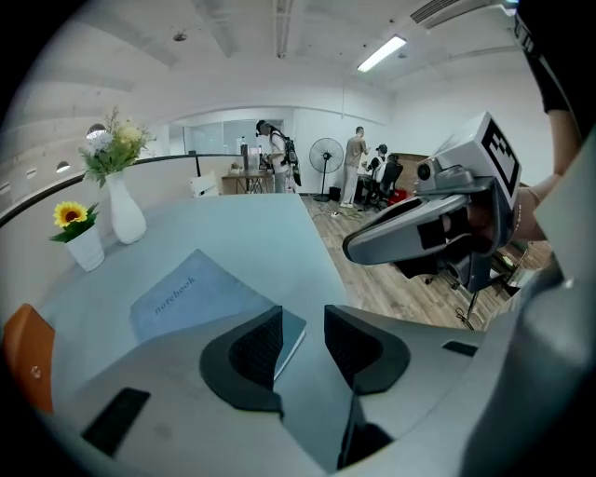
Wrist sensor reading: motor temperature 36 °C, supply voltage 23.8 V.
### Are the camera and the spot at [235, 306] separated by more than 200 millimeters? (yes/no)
No.

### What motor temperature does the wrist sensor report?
The reported motor temperature is 36 °C.

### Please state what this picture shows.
The picture shows a wide-angle view from a gripper over a pale table holding a notebook and flowers, with another handheld gripper to the right and several people in the background of a large room.

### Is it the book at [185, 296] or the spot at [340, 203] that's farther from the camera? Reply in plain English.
The spot at [340, 203] lies farther out.

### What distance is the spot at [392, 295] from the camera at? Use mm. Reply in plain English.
Looks like 1038 millimeters.

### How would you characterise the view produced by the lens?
The view is a strongly curved fisheye image with dark corners.

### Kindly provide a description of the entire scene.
A gripper's dark-tipped jaws extend over a light blue-grey table on which a blue notebook, an orange-brown object and two containers of flowers are placed. To the right, a person's hand holds a similar device bearing a black-and-white square marker. Beyond the table is a white-walled room with a wooden-looking floor, a large standing fan and several people.

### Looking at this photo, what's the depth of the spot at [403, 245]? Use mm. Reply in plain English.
About 90 millimeters from the camera.

